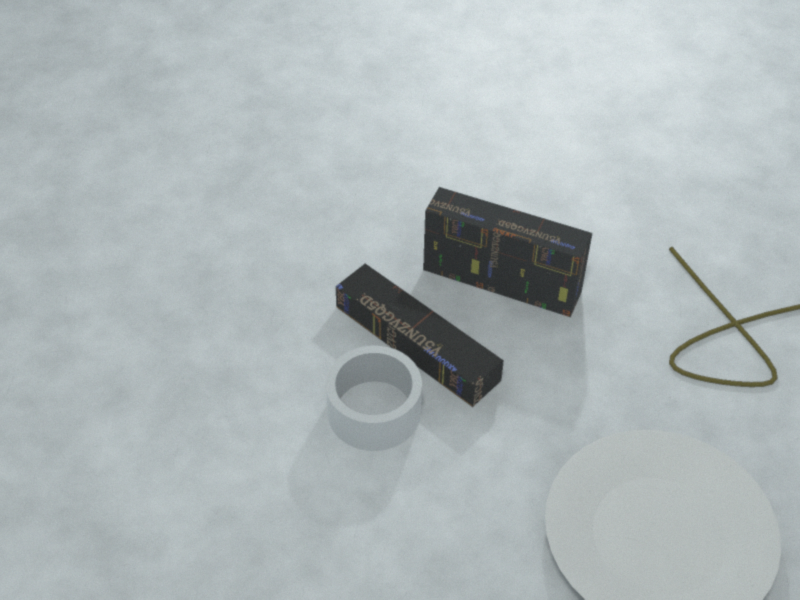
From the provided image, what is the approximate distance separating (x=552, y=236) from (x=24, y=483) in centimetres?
57.9

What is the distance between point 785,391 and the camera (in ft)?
4.131

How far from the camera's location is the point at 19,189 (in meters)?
1.442

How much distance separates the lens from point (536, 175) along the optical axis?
1.465m

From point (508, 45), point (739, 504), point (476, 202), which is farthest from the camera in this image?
point (508, 45)

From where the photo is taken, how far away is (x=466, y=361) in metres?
1.235

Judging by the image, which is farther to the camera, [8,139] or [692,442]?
[8,139]

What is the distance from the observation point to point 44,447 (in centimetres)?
120.7

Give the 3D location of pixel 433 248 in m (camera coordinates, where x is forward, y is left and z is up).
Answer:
(1.329, -0.036, 0.056)

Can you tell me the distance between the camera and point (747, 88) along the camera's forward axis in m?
1.573

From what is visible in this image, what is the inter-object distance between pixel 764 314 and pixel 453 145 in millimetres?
425

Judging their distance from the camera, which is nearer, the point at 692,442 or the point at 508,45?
the point at 692,442

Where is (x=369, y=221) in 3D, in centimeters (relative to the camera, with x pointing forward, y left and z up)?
(141.2, 3.5, 9.0)

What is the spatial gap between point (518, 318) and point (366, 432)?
0.236 meters

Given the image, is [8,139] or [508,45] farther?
[508,45]

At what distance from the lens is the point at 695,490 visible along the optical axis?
117.6 centimetres

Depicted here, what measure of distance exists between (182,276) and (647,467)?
542 mm

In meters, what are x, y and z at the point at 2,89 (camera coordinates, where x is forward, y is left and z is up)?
(1.559, 0.506, 0.268)

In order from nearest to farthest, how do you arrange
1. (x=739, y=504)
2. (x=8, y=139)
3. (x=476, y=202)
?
(x=739, y=504), (x=476, y=202), (x=8, y=139)

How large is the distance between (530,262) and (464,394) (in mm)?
159

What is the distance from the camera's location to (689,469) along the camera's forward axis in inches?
46.65

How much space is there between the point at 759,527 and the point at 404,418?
347mm

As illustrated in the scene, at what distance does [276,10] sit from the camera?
1.672m
